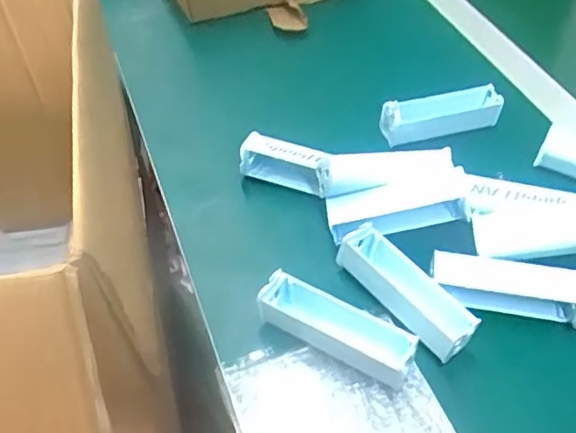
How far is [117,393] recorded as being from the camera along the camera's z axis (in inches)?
15.62

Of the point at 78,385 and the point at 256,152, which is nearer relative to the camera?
the point at 78,385

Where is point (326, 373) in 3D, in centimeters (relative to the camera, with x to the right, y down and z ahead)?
(2.4, 10.0, 36.6)

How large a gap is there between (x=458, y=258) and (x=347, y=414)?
13.2 cm

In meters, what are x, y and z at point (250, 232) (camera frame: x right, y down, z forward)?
(-0.030, 0.013, 0.465)

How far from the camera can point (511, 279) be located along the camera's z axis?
389mm

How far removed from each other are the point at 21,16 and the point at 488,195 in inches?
19.25

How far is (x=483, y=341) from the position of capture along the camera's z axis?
0.390 metres

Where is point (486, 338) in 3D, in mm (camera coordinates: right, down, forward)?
(134, 83, 390)

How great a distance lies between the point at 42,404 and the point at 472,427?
26.4 cm

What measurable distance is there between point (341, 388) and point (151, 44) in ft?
1.314

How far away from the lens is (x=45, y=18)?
0.594 meters

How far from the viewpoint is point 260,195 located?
0.471 metres

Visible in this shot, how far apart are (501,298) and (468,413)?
0.079 metres

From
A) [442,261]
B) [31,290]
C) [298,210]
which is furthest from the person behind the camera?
[298,210]

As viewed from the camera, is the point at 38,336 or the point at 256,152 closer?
the point at 38,336

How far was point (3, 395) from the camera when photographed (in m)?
0.312

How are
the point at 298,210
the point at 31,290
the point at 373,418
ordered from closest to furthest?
the point at 31,290 → the point at 373,418 → the point at 298,210

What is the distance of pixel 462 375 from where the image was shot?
15.06 inches

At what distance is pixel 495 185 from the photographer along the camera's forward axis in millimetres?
435

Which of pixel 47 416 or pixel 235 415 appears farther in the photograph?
pixel 235 415

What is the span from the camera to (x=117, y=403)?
0.407m

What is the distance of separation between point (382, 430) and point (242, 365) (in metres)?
0.095
